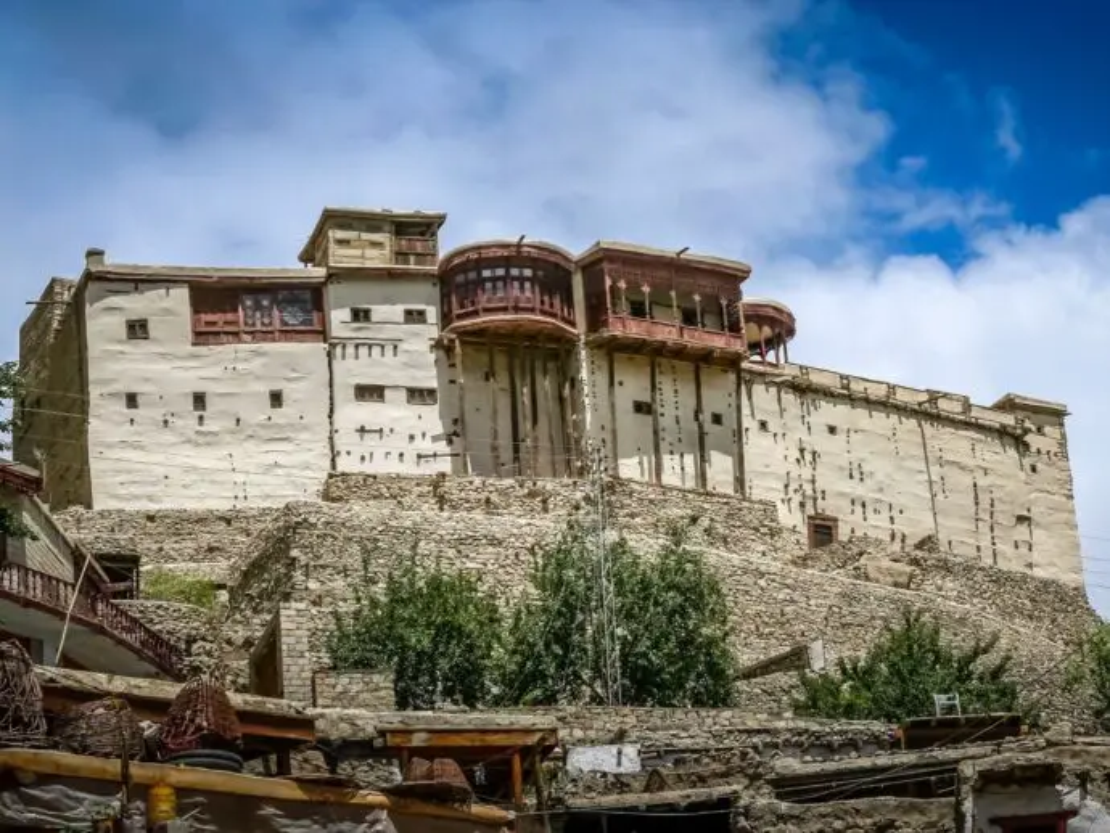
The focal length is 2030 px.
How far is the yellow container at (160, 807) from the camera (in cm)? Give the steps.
Edges: (161, 782), (161, 824)
Physical size ≈ 32.7 cm
Size in the image = 824 − 782 = 42 px
Distance from the camera = focal length × physical size ÷ size in the image = 2030 × 32.7 ÷ 42 = 1580.5 cm
